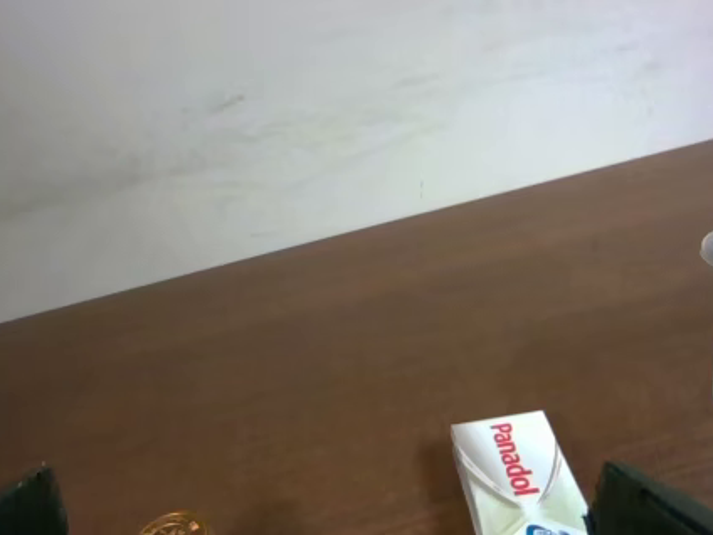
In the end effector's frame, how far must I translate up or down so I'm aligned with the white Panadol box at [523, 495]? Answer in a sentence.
Shift 118 mm down.

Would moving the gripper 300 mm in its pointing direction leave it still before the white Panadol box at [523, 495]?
No.

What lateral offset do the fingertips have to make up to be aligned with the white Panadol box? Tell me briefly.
Probably 88 mm right.

